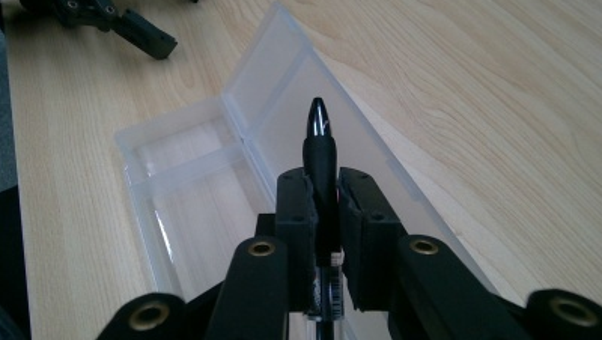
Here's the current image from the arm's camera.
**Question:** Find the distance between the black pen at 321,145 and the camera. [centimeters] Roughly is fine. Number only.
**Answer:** 10

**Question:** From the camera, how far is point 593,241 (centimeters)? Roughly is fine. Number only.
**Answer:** 19

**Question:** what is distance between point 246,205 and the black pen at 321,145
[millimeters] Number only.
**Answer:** 110

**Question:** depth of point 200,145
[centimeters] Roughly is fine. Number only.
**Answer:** 22

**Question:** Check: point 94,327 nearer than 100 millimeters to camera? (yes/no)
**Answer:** No

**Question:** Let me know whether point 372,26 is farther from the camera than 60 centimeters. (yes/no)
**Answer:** No

